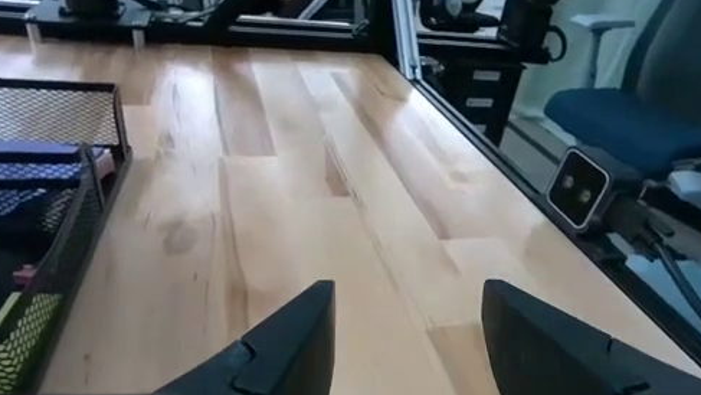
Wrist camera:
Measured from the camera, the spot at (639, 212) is 27.4 centimetres away.
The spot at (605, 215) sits 29.4 centimetres from the camera.
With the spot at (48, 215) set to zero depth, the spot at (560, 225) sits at 7.8 centimetres.
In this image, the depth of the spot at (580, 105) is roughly 160.0 centimetres.
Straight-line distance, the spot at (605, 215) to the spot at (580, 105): 149.1 centimetres.
